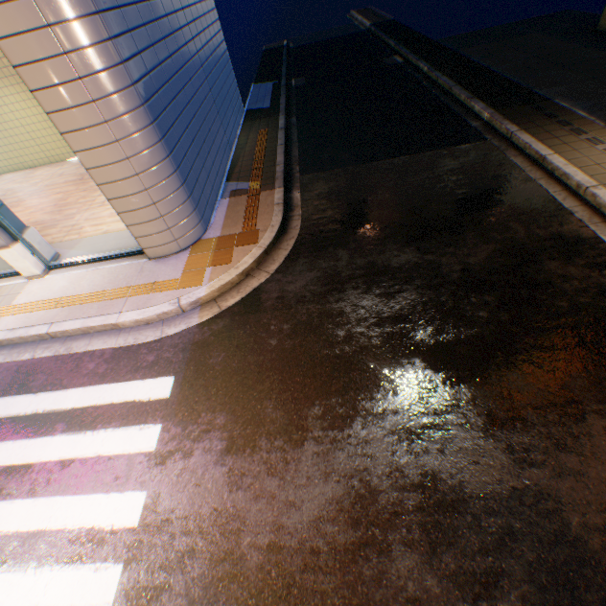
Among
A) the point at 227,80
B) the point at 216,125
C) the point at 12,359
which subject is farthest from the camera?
the point at 227,80

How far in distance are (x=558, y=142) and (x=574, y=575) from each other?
788 cm

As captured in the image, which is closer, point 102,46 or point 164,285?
point 102,46

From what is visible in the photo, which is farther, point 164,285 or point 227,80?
point 227,80

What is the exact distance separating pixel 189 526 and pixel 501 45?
18036 mm

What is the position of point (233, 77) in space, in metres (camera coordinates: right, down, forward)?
(-2.61, -8.45, 11.45)

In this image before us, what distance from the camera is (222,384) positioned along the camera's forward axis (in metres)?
4.44

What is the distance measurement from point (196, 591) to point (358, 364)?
115 inches

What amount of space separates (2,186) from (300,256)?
13238 mm

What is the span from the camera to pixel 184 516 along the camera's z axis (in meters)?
3.40

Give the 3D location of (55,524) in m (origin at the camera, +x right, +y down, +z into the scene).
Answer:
(-2.90, 2.58, 3.59)

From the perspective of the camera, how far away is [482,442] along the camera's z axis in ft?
11.0

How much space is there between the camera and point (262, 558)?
3041 mm

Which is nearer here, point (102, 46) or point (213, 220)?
point (102, 46)

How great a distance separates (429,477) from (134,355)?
4.63 meters

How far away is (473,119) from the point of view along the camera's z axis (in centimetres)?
870

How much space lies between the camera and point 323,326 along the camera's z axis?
480 cm

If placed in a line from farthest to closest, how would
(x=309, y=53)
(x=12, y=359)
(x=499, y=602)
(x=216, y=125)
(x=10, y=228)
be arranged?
(x=309, y=53), (x=216, y=125), (x=10, y=228), (x=12, y=359), (x=499, y=602)

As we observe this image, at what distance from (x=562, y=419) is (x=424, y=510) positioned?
185 centimetres

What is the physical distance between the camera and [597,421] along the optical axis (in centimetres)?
330

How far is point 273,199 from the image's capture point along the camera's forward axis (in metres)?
7.28

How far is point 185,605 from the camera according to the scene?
9.55 ft

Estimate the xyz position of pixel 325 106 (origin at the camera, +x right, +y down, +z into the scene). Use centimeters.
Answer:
(85, -753, 1175)
